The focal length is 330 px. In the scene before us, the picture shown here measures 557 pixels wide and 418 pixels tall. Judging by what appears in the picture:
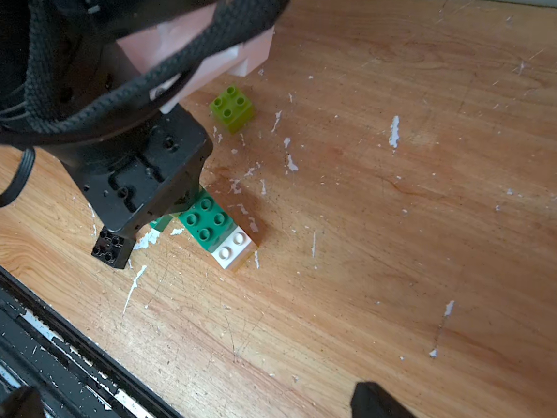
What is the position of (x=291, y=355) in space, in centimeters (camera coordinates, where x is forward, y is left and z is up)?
(27.8, -0.8, -11.3)

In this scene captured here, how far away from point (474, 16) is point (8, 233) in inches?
20.43

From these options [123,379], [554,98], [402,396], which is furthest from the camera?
[554,98]

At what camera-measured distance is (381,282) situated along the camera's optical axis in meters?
0.289

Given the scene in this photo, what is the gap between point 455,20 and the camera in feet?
1.113

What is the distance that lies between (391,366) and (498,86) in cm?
22.9

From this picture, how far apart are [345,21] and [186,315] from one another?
0.309 m

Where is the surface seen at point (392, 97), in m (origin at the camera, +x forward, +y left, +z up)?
(0.327, -0.095, 0.092)

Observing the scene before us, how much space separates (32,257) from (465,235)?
41.9 cm

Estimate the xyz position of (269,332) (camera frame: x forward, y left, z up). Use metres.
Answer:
(0.284, 0.010, -0.099)

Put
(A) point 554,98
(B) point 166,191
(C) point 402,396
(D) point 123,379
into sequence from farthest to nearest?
(A) point 554,98 > (D) point 123,379 > (C) point 402,396 > (B) point 166,191

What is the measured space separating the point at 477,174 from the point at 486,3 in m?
0.147

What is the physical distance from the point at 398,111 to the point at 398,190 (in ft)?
0.222

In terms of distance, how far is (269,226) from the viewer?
0.306 metres

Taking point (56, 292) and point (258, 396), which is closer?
point (258, 396)

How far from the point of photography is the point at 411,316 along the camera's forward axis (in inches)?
11.08

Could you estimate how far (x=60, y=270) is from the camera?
310 mm

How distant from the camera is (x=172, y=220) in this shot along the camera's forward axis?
31.4 cm

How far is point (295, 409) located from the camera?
26.8 cm

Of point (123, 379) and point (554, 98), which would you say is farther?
point (554, 98)

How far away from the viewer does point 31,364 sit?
0.293 meters

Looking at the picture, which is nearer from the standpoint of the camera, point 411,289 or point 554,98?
point 411,289

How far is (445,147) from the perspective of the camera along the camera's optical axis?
0.312 m
